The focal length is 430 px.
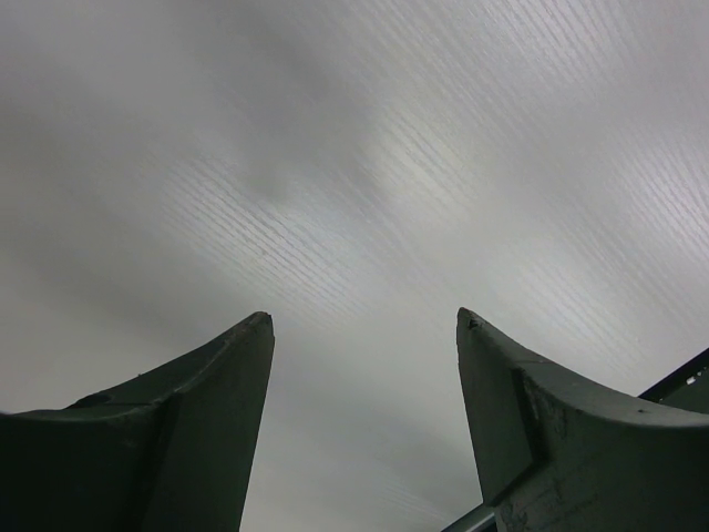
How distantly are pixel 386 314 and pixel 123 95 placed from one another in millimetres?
150

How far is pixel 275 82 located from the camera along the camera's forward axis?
0.539 feet

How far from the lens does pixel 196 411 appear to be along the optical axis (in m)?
0.083

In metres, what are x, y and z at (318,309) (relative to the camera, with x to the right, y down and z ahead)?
(-0.021, 0.022, 0.218)

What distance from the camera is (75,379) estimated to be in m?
0.219

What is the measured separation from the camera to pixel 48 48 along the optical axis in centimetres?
14.9

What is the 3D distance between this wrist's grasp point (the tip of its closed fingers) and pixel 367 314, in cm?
7.4

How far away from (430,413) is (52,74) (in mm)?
249

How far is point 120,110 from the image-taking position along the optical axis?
6.36 inches

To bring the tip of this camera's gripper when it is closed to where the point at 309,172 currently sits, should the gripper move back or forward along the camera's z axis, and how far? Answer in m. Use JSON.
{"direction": "forward", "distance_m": 0.034}

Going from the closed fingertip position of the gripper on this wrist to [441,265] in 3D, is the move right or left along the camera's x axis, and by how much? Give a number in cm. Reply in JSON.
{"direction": "right", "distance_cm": 3.9}

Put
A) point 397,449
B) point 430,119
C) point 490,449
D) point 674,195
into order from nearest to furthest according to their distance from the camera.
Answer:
point 490,449, point 430,119, point 674,195, point 397,449

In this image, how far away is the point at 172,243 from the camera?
19.0 cm

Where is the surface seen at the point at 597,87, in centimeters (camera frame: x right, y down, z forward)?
(10.1, -7.6, 18.1)

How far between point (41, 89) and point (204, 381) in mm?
138

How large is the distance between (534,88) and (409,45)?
0.056 meters

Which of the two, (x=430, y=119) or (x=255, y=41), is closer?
(x=255, y=41)

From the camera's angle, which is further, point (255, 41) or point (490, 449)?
point (255, 41)

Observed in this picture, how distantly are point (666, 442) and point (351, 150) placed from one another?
0.510 ft

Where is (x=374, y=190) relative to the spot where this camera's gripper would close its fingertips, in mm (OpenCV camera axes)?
(6, -53, 42)

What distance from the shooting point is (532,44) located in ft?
0.557

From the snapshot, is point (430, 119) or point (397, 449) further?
point (397, 449)

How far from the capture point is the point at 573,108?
7.26 inches

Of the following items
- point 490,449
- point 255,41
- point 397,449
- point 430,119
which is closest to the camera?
point 490,449

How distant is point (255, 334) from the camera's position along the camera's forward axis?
0.410 ft

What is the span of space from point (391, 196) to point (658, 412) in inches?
5.64

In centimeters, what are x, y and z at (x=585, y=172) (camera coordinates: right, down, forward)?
(10.5, -4.4, 20.0)
